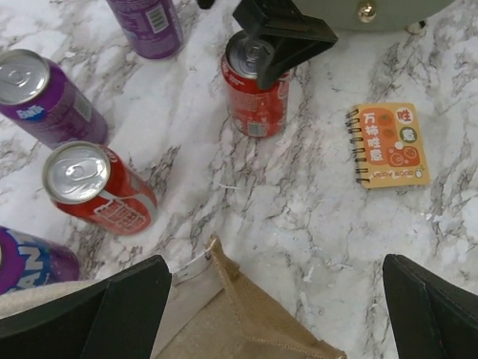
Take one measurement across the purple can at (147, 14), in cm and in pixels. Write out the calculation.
Real span ≈ 6.1 cm
Opposite edges: (120, 24), (174, 6)
Span in pixels = √((174 − 120)² + (24 − 6)²) = 57 px
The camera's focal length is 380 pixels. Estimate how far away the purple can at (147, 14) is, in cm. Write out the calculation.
Depth = focal length × real span ÷ span in pixels = 380 × 6.1 ÷ 57 = 40.7 cm
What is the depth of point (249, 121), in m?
0.40
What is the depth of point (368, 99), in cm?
45.9
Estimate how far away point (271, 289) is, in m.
0.40
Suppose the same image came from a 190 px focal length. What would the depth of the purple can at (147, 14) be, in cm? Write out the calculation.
Depth = focal length × real span ÷ span in pixels = 190 × 6.1 ÷ 57 = 20.3 cm
